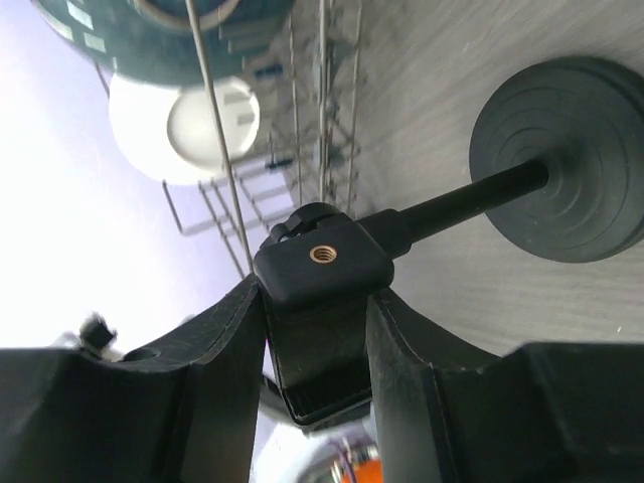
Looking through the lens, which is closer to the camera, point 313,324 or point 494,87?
point 313,324

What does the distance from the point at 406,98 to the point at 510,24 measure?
115 mm

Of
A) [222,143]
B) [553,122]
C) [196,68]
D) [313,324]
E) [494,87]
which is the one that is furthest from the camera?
[196,68]

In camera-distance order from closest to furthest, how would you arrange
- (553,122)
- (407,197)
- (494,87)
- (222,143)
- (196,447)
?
(196,447) → (553,122) → (494,87) → (222,143) → (407,197)

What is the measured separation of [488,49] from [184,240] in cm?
61.9

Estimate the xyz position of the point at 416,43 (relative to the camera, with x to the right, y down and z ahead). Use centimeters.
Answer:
(7.1, -15.0, 29.8)

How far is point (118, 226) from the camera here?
69.5 cm

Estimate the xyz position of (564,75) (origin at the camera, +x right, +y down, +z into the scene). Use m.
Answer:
(0.120, -0.082, 0.194)

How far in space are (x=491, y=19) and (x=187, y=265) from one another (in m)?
0.635

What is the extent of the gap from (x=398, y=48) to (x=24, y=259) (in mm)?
670

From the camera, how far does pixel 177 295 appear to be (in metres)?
0.722

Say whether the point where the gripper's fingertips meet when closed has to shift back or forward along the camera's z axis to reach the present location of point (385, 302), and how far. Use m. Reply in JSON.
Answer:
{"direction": "back", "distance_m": 0.034}

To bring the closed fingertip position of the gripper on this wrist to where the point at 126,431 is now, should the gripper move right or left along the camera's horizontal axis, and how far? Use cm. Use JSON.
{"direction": "left", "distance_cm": 2.0}

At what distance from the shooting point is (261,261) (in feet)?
0.414

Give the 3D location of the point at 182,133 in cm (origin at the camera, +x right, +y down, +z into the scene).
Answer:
(-15.9, -12.2, 44.4)

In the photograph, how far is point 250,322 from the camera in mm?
107

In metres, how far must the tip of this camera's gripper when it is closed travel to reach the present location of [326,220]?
0.027

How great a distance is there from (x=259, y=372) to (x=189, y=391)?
0.192ft

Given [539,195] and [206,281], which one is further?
[206,281]

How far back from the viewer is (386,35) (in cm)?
32.5

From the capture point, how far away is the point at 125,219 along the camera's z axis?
699 mm

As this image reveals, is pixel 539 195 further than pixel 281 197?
No

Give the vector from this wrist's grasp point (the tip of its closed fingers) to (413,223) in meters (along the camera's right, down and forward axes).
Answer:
(0.041, -0.025, 0.017)

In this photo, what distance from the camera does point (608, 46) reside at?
0.599 feet

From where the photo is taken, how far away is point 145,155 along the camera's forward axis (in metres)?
0.470

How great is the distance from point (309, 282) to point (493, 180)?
12.4 centimetres

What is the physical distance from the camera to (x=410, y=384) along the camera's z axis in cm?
6.6
